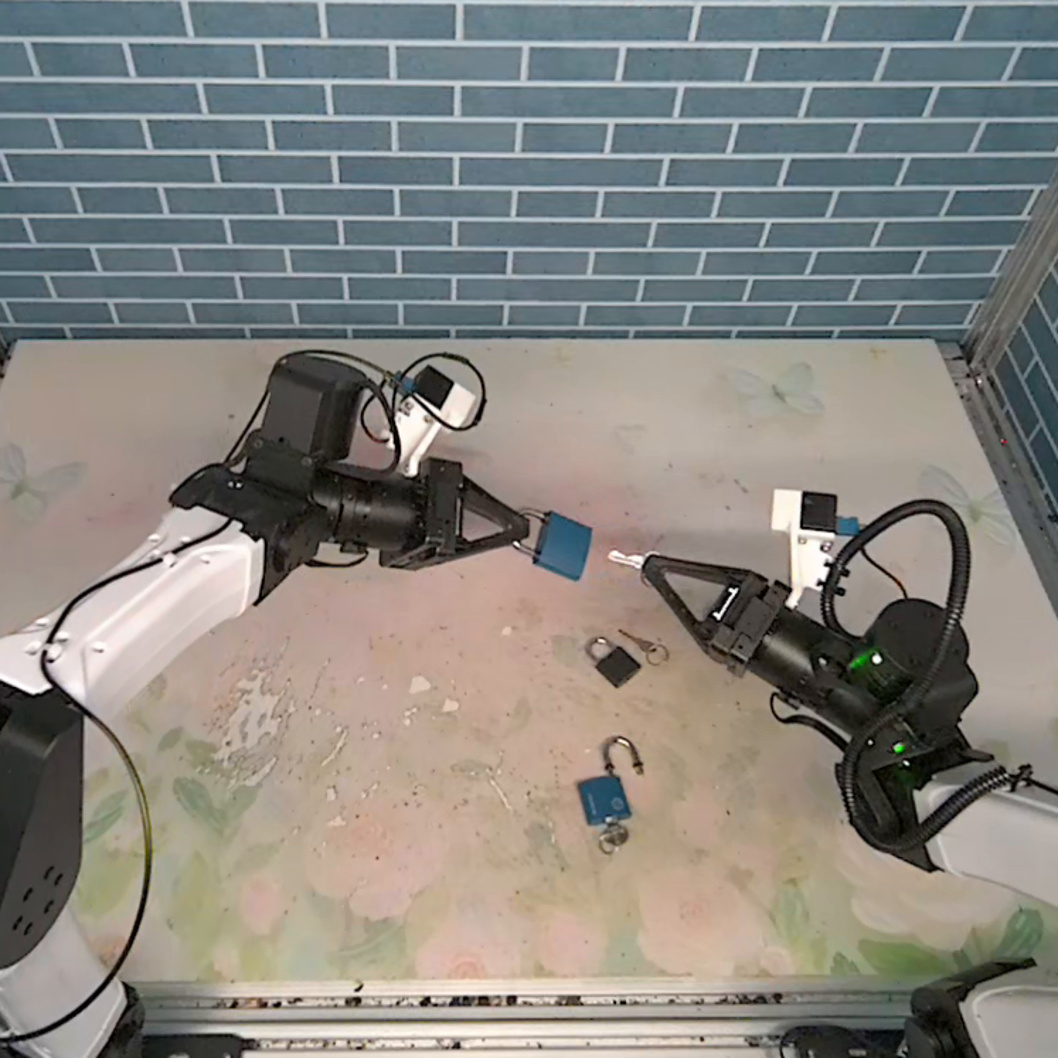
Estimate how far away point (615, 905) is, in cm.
84.2
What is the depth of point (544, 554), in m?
0.803
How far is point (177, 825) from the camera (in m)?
0.883
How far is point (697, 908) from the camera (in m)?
0.838
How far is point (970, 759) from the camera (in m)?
0.670
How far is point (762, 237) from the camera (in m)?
1.149
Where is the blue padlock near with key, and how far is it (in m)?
(604, 799), 0.883 m
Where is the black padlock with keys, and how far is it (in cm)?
(618, 663), 97.8 cm
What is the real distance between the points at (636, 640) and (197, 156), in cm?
65.4
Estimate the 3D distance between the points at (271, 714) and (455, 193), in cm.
55.8
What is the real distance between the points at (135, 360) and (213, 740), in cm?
50.5
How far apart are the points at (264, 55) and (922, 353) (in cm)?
82.9
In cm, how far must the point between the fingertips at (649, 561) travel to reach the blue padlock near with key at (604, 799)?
22.8
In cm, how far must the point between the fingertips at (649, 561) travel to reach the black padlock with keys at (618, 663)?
21.3
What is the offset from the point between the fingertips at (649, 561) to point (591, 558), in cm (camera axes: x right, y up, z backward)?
-4.2, 0.1, -1.5
